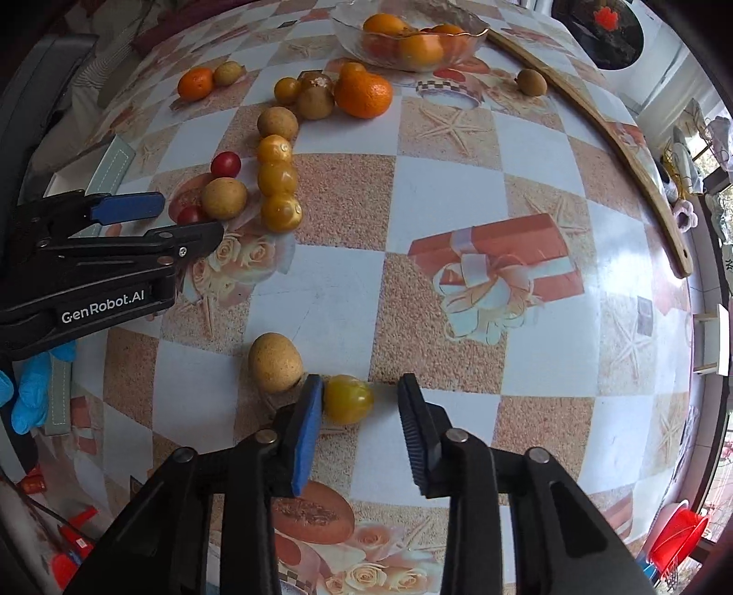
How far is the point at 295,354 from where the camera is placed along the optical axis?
123 millimetres

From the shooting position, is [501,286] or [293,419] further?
[501,286]

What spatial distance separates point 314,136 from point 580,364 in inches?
8.38

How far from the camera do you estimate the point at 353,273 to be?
0.139 meters

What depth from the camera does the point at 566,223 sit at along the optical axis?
13.2 centimetres

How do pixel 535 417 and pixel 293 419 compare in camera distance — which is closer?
pixel 293 419

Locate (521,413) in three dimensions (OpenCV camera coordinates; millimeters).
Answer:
(82, 51, 120)

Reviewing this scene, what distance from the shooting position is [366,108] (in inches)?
5.46

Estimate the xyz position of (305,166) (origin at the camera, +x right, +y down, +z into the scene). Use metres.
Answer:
(-0.033, -0.089, 0.154)

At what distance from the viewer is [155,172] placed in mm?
172

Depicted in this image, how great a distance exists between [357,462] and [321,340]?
0.208 ft

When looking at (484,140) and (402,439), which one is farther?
(484,140)

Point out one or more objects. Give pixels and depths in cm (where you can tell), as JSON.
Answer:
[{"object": "wooden strip", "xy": [609, 137]}, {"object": "longan", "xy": [273, 362], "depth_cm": 11.5}, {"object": "yellow tomato", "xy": [346, 397], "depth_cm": 11.3}]

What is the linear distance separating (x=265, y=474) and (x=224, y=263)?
0.405 feet

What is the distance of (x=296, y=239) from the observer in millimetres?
145

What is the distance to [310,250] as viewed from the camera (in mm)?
143

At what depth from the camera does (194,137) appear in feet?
0.569
